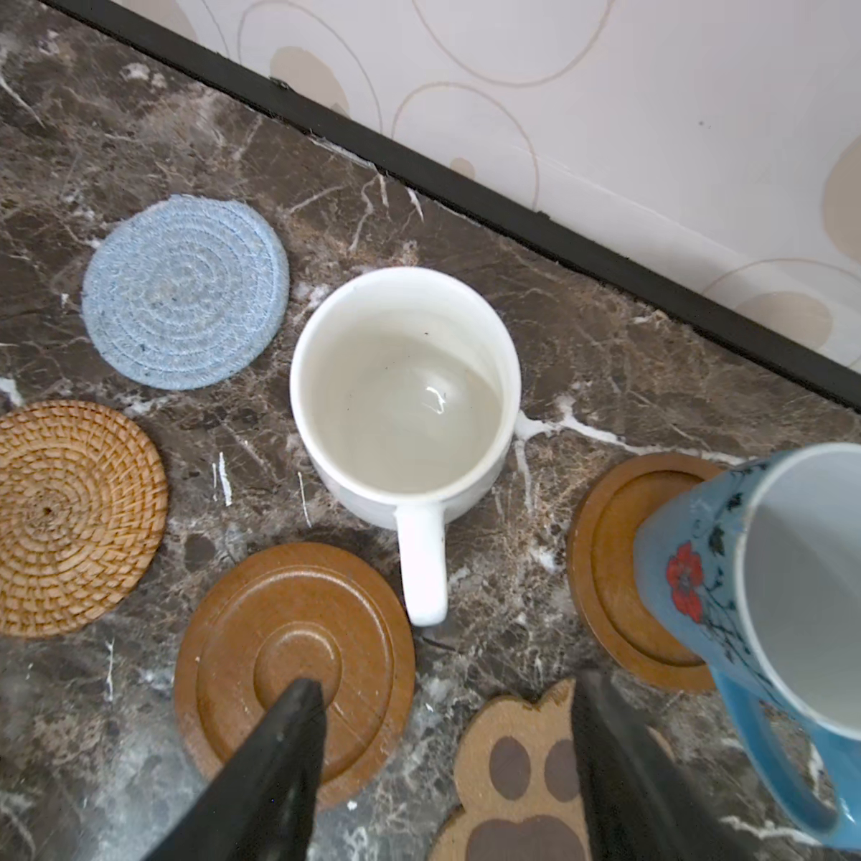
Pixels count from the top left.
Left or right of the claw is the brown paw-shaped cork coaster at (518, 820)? From the hand's current position, the brown paw-shaped cork coaster at (518, 820) is to the right.
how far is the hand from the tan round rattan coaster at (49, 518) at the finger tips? The distance from the fingertips to the tan round rattan coaster at (49, 518) is 23.9 cm.
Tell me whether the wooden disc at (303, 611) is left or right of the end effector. Relative to the end effector, the wooden disc at (303, 611) falls on the left.
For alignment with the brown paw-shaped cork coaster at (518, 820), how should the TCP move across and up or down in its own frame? To center the brown paw-shaped cork coaster at (518, 820) on the tool axis, the gripper moves 3.3 cm right and 16.3 cm down.
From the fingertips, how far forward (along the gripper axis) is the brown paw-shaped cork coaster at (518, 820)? The gripper's remaining advance to be level with the brown paw-shaped cork coaster at (518, 820) is 6.0 cm.
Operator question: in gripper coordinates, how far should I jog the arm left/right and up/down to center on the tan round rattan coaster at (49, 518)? The in-plane displacement from the gripper axis to the tan round rattan coaster at (49, 518) amounts to 19.2 cm left and 5.5 cm down.
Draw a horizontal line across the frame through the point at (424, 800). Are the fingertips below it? No.
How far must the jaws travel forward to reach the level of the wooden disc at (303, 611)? In the pointing direction, the distance still to close between the jaws and the wooden disc at (303, 611) is 10.8 cm.
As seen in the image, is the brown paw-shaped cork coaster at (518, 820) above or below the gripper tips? The brown paw-shaped cork coaster at (518, 820) appears below the gripper tips in the image.
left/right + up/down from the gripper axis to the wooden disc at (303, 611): The sideways and vertical offset from the gripper's axis to the wooden disc at (303, 611) is 6.8 cm left and 9.0 cm down.
